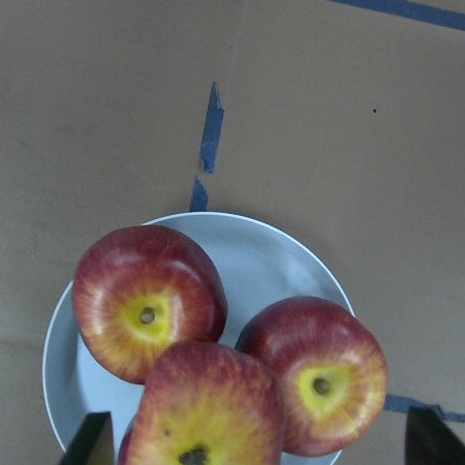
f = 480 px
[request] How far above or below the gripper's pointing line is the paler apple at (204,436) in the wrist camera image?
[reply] down: 0.6 cm
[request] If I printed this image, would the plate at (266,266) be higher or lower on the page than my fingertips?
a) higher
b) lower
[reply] a)
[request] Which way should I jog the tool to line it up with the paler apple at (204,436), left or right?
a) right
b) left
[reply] b)
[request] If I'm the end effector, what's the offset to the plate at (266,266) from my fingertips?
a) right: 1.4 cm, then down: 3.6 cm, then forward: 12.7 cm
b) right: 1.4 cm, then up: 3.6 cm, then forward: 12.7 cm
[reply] b)
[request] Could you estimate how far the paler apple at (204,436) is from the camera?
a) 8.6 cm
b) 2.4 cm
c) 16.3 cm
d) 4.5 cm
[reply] c)
